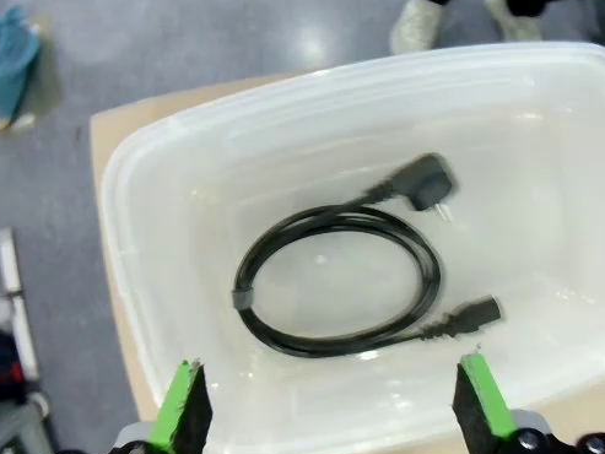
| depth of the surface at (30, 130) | 4.2 feet |
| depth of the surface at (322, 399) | 1.0 feet |
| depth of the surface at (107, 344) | 4.2 feet |
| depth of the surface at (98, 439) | 4.3 feet |
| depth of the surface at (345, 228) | 1.0 feet |
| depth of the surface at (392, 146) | 1.1 feet |
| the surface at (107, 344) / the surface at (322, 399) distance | 3.9 feet |
